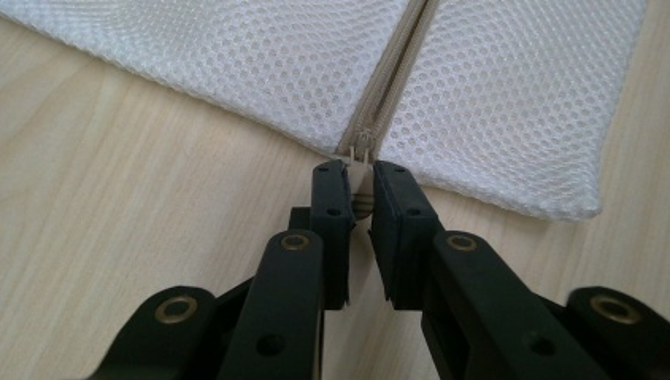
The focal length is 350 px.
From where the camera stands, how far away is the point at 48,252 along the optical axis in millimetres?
116

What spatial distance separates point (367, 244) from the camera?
112 mm

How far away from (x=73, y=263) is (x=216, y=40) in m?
0.10

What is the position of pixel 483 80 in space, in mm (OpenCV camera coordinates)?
(57, -42, 133)

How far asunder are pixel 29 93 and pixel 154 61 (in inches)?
1.88

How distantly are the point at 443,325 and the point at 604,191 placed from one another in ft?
0.31

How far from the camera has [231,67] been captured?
13.2 centimetres

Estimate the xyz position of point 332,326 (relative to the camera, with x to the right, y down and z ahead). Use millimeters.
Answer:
(-1, 45, 114)

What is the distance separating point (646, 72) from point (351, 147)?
121 millimetres

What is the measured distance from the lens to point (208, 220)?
0.393ft

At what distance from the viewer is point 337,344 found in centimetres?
11.1

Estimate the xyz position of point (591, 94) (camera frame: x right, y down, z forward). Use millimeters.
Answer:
(98, -36, 131)

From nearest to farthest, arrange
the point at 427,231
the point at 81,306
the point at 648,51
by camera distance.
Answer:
the point at 427,231 → the point at 81,306 → the point at 648,51

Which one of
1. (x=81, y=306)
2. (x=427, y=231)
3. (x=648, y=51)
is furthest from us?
(x=648, y=51)

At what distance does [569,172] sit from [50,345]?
0.18 meters

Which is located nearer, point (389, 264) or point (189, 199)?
point (389, 264)

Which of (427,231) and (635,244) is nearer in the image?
(427,231)

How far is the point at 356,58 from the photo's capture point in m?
0.14

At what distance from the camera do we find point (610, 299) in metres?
0.06

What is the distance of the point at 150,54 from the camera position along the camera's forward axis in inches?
5.24

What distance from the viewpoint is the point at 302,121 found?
0.13 metres

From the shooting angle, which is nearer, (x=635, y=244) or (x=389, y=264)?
(x=389, y=264)

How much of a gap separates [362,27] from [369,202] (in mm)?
78
